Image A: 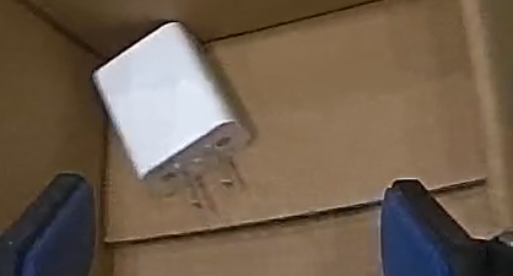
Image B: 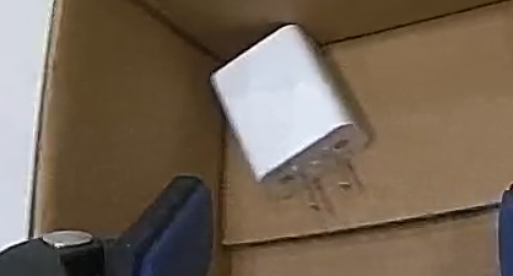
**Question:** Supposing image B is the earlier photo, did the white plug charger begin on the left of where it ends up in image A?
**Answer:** no

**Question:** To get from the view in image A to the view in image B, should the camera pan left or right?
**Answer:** left

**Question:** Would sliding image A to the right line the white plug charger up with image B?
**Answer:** yes

